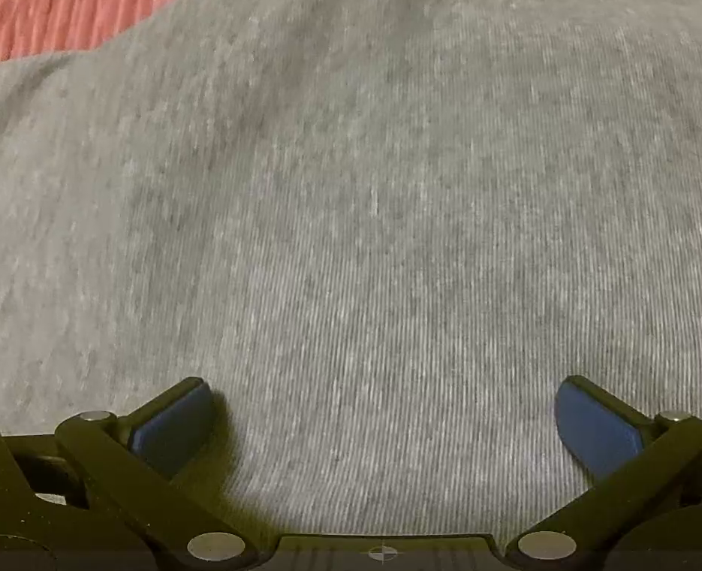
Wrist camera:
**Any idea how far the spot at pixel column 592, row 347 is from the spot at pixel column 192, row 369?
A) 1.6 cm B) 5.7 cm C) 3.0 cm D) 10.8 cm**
D

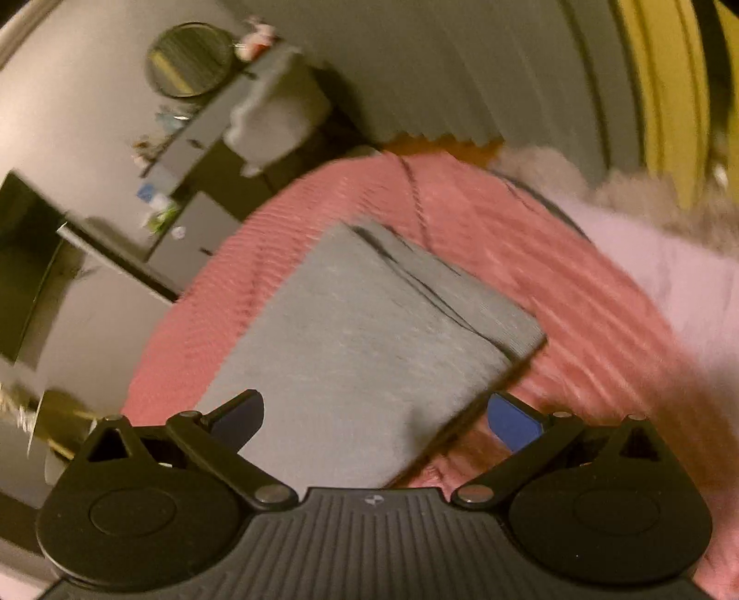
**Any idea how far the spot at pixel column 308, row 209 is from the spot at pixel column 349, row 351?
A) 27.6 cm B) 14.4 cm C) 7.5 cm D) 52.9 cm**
A

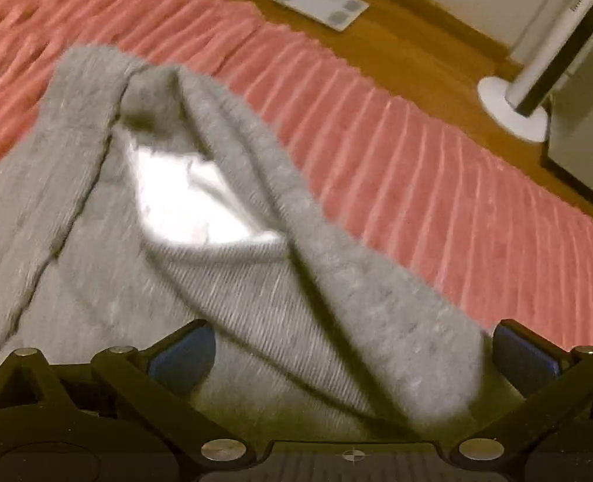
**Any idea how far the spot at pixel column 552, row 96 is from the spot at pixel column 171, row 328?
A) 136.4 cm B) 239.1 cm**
A

